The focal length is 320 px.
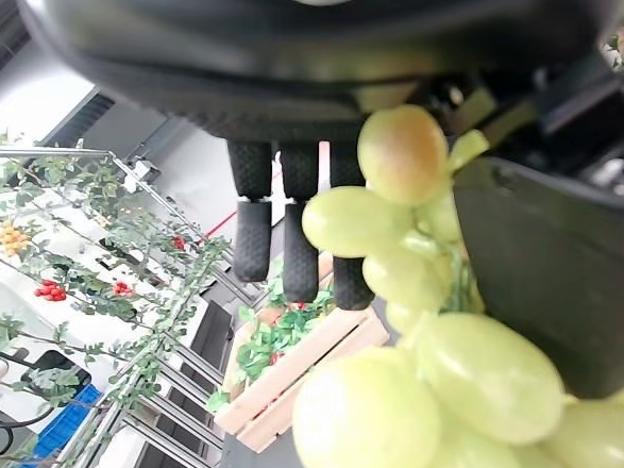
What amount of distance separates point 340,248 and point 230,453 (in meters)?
0.97

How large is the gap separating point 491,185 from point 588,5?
28 millimetres

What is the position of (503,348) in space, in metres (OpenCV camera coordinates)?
(0.039, 0.023, 0.065)

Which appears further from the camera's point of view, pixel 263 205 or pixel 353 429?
pixel 263 205

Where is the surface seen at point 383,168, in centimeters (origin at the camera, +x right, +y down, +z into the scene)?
(1.5, -1.4, 6.8)

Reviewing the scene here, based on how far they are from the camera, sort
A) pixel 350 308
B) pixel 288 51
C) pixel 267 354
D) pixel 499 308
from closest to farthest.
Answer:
pixel 288 51
pixel 499 308
pixel 350 308
pixel 267 354

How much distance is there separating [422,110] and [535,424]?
0.216ft

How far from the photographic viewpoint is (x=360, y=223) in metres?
0.08

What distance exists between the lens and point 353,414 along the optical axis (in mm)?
63

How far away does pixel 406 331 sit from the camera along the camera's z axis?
0.09 meters

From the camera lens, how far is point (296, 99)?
0.194 feet

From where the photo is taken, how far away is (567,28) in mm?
47

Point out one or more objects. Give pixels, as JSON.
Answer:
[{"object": "grapes", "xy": [432, 380]}]

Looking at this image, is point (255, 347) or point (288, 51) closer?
point (288, 51)

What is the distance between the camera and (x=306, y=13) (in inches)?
1.81

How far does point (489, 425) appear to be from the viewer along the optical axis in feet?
0.20

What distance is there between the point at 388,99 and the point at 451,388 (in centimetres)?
5.9

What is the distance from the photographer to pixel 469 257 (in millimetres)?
72
